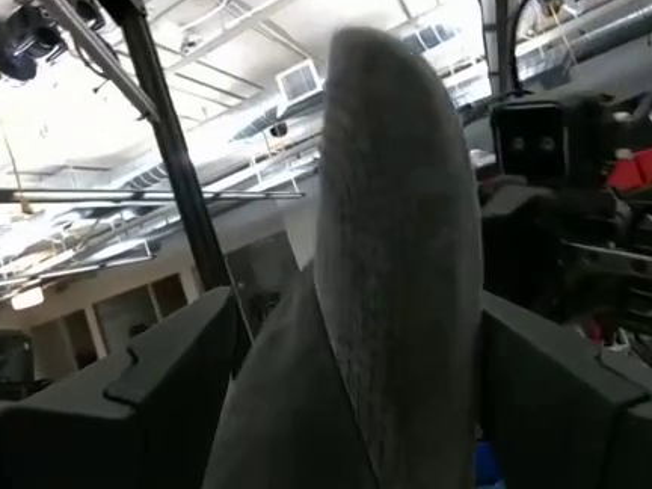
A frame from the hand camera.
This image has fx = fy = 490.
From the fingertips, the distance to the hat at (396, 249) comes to 1 inch.
